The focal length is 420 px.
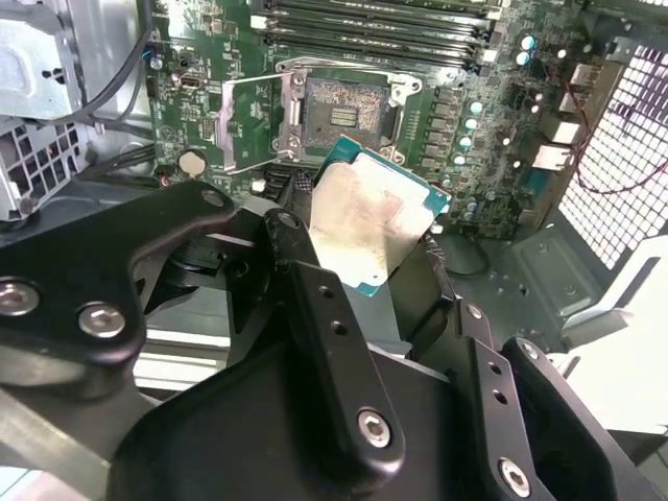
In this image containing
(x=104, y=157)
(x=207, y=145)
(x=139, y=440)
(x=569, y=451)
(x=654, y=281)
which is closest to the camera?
(x=139, y=440)

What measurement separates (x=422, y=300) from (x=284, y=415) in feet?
0.254

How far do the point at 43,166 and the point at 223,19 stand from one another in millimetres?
162

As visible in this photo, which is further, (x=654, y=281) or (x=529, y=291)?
(x=529, y=291)

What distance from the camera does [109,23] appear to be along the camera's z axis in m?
0.284

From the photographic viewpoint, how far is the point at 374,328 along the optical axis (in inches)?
10.35

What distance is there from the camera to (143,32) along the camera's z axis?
259 mm

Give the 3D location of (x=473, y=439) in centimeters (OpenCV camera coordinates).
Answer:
(2.5, 3.3, 7.2)

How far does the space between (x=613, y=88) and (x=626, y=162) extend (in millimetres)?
52

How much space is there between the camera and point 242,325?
103 mm

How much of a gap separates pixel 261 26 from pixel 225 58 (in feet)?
0.134

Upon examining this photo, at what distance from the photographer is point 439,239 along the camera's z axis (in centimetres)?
35.7

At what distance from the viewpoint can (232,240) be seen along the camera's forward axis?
0.103 meters

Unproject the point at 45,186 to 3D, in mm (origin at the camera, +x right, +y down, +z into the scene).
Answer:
(-204, -44, 292)

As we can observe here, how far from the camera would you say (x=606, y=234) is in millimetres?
250

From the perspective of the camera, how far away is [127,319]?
63mm

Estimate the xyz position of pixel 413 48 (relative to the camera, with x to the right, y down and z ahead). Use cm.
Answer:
(5.5, -13.4, 27.5)

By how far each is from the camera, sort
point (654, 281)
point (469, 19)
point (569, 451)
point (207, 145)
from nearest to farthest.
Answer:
1. point (569, 451)
2. point (654, 281)
3. point (469, 19)
4. point (207, 145)

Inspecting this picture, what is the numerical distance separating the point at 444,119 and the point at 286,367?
0.877ft

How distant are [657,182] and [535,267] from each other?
91mm

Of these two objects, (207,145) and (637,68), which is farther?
(207,145)

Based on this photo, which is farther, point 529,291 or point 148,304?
point 529,291

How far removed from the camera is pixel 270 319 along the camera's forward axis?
9.2 cm
